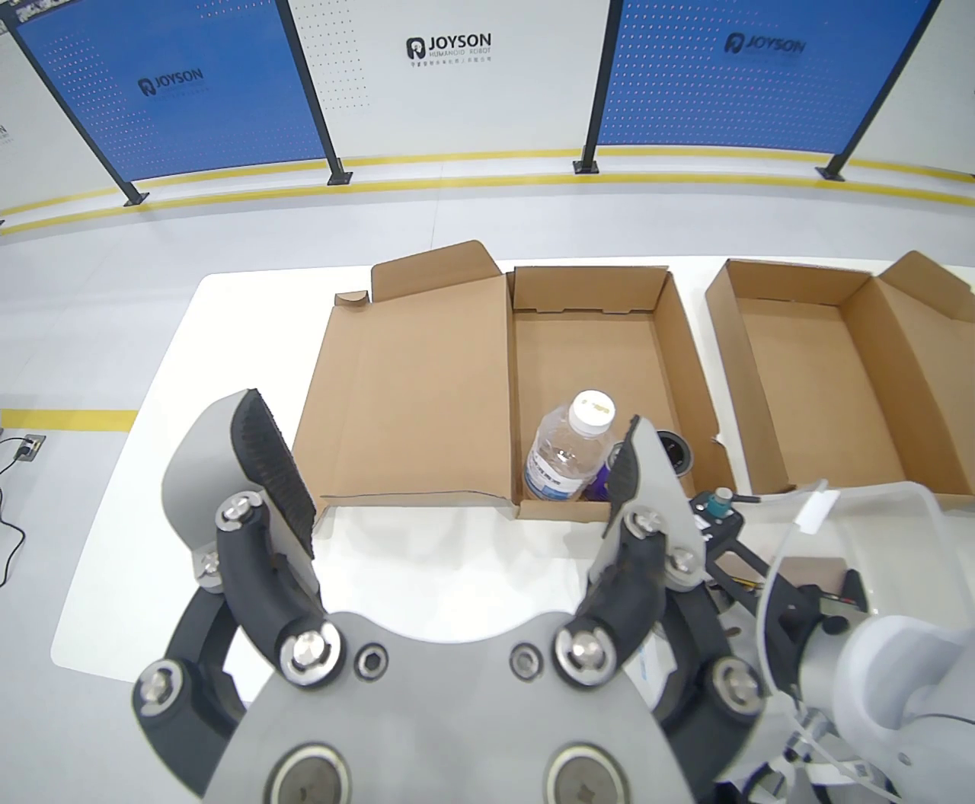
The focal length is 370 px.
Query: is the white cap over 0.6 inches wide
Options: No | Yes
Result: Yes
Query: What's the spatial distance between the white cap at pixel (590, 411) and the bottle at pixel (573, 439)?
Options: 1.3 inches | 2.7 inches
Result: 1.3 inches
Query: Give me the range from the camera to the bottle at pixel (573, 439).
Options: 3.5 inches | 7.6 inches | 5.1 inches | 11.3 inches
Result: 11.3 inches
